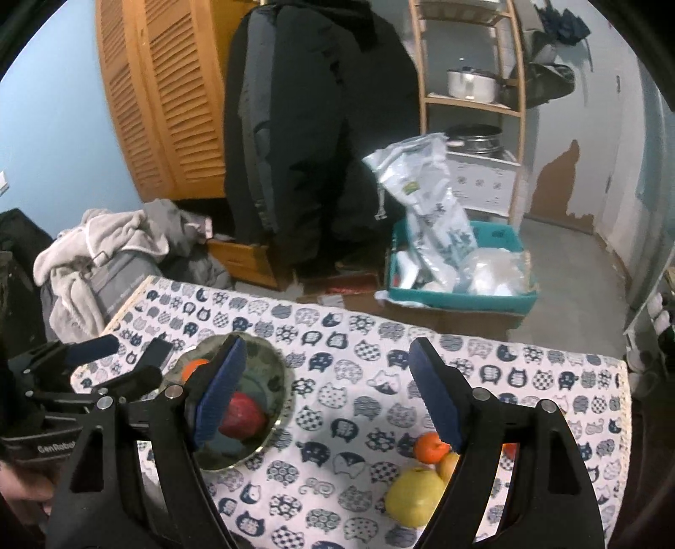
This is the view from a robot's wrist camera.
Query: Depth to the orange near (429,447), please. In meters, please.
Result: 0.250 m
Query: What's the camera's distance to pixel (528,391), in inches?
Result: 11.4 in
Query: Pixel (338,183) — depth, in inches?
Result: 24.5 in
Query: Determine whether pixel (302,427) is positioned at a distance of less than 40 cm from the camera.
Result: yes
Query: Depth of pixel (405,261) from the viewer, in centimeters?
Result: 62.2 cm
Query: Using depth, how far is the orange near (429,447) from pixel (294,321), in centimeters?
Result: 31.3 cm
